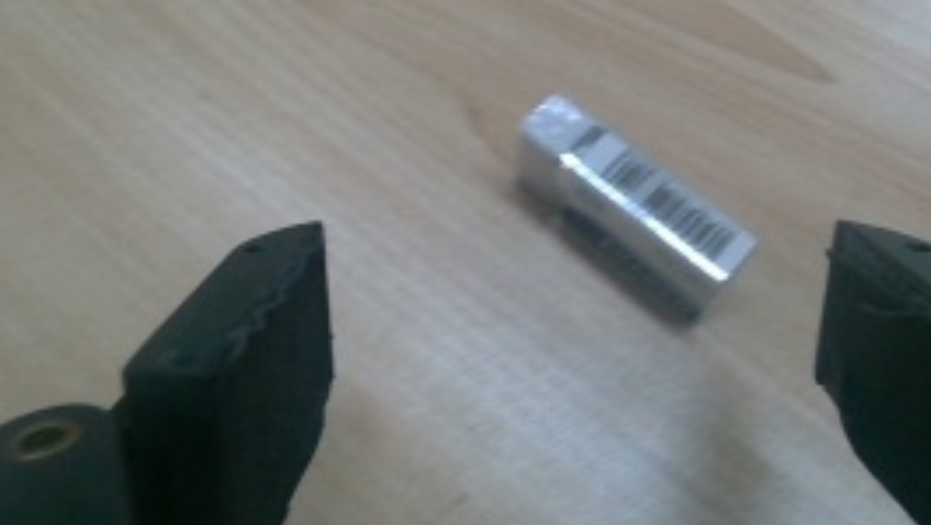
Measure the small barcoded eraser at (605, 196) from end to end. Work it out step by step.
Actual size ≈ 4.2 cm
Endpoints: (523, 135), (722, 284)
Size in the image = √((722 − 523)² + (284 − 135)²) = 249 px
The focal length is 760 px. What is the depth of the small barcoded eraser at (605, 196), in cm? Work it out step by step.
Distance = focal length × actual size ÷ size in the image = 760 × 4.2 ÷ 249 = 12.8 cm
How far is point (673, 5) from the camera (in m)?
0.17
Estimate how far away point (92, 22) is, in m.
0.16
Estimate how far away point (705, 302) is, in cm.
12.9
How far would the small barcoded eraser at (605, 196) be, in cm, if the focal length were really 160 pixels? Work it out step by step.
Distance = focal length × actual size ÷ size in the image = 160 × 4.2 ÷ 249 = 2.7 cm
